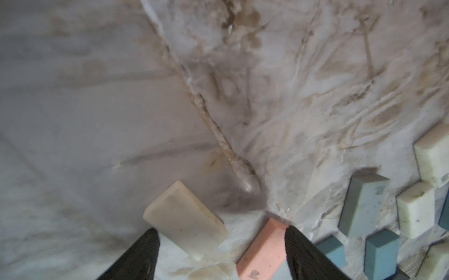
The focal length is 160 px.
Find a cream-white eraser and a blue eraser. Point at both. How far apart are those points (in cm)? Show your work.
Cream-white eraser: pixel (176, 214), depth ≈ 8.8 cm
Blue eraser: pixel (384, 242), depth ≈ 13.3 cm
Gap in the image plane ≈ 16.7 cm
Depth gap = 13.3 - 8.8 = 4.5 cm
Straight-line distance = √(gap in the image plane² + depth gap²) = √(16.7² + 4.5²) = 17.3 cm
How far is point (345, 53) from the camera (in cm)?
8.6
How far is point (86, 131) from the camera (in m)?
0.073
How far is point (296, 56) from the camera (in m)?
0.081
